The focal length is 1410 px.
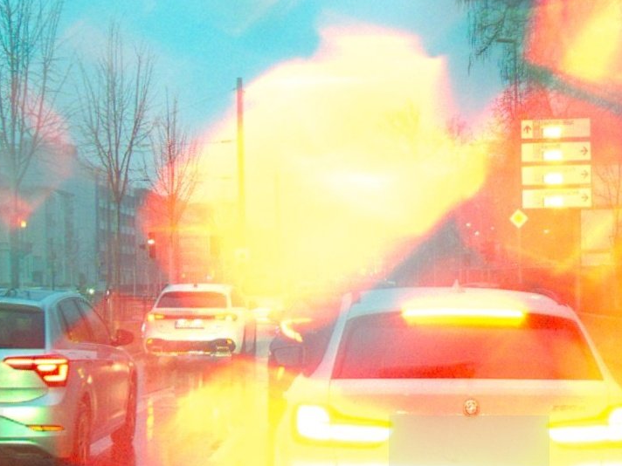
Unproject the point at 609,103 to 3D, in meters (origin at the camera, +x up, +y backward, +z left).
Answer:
(3.13, -35.36, -7.53)

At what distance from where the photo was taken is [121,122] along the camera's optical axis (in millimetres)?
34676

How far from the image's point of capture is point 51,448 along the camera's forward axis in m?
10.4

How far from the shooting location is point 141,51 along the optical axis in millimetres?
34434

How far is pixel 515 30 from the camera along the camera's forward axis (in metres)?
30.2

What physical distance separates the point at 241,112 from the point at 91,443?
51.6 meters

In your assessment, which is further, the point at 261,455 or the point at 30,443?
the point at 30,443

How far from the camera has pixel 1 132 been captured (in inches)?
970

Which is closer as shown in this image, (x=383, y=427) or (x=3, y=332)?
(x=383, y=427)

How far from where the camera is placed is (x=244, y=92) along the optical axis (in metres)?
61.9

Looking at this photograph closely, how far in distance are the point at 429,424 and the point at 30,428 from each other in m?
4.81

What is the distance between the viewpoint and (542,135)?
35.8 meters

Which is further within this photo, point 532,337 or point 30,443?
point 30,443

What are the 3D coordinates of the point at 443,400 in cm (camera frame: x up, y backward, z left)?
(-72, -629, -59)

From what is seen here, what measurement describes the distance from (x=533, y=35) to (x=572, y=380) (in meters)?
23.9

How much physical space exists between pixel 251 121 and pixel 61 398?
51370 millimetres

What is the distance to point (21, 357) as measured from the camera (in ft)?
34.1

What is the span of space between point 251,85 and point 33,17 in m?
37.0

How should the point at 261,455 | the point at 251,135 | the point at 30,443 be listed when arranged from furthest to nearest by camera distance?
the point at 251,135 → the point at 30,443 → the point at 261,455

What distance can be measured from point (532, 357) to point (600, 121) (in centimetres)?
2997

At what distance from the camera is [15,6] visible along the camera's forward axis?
24576 mm

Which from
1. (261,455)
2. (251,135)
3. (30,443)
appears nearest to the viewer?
(261,455)

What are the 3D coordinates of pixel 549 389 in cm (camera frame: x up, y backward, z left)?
(-68, -630, -108)
